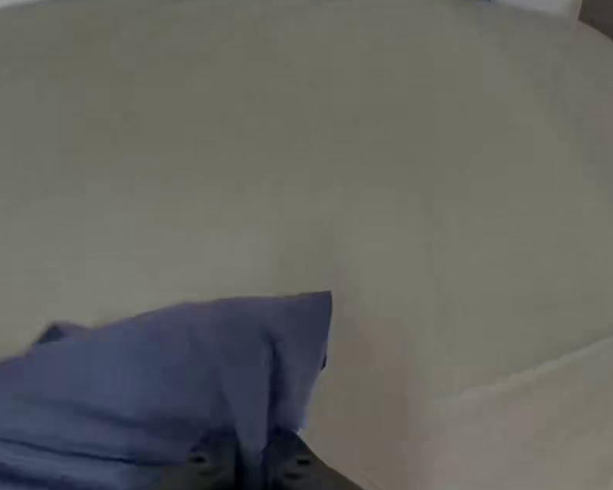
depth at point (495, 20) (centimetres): 62.3
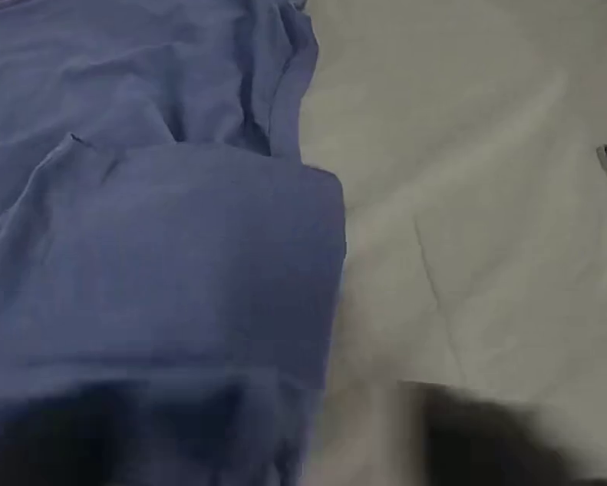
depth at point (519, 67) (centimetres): 32.1
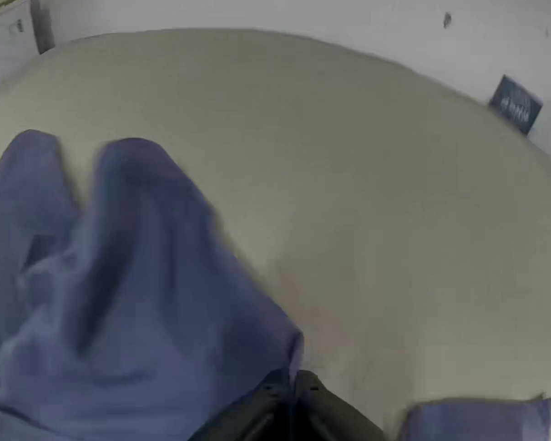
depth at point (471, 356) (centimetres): 12.1
